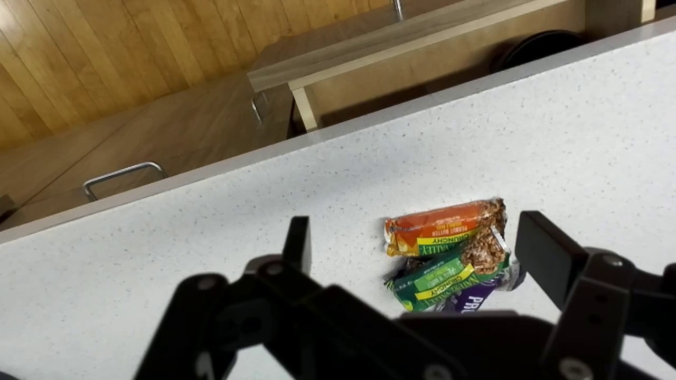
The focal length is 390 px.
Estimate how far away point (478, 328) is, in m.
0.090
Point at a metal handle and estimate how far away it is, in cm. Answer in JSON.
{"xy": [149, 164], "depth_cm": 48.1}
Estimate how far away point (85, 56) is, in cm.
109.9
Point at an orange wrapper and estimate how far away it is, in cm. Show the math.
Location: (423, 234)
Opposite edges: (387, 241), (505, 217)
Apparent size = sqrt((505 - 387)^2 + (241 - 217)^2) = 120 px
Physical size: about 11.9 cm
Distance = focal length * physical size / apparent size = 390 * 11.9 / 120 = 38.7 cm
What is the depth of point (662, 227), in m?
0.428
